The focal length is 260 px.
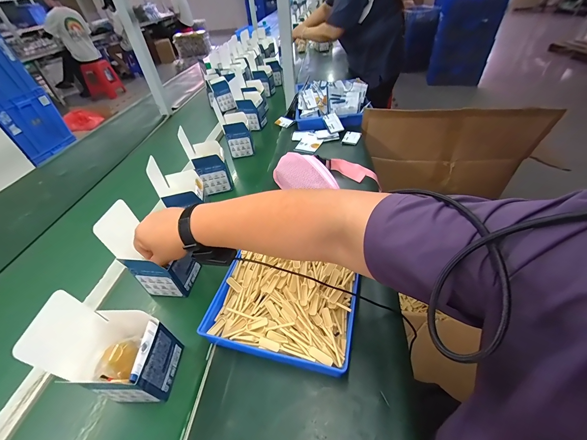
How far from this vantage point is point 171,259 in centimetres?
41.3

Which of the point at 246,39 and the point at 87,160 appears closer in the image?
the point at 87,160

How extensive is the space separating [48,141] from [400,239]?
2.62 meters

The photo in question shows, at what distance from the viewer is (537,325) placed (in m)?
0.18

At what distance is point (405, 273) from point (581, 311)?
0.11m

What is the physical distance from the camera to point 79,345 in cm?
33.8

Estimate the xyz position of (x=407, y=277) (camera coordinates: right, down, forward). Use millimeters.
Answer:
(106, 54, 242)

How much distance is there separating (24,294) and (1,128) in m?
1.81

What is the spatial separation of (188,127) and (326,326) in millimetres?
1193

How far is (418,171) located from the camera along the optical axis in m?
1.00

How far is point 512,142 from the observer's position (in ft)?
2.89

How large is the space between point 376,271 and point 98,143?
1.28 meters

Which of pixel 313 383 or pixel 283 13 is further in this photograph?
pixel 283 13

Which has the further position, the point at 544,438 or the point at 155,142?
the point at 155,142

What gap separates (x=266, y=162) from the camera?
919 millimetres

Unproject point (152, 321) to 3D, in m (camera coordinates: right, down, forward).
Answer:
(-0.204, 0.147, 0.376)

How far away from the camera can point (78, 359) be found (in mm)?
335

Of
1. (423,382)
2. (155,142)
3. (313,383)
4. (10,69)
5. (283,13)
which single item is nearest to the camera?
(313,383)

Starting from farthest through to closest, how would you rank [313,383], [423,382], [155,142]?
[155,142]
[423,382]
[313,383]

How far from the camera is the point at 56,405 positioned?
0.41 meters

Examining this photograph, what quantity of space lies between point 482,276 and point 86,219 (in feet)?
2.93

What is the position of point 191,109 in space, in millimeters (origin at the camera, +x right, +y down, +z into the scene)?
(-486, -527, 1242)

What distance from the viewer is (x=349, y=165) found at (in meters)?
0.74
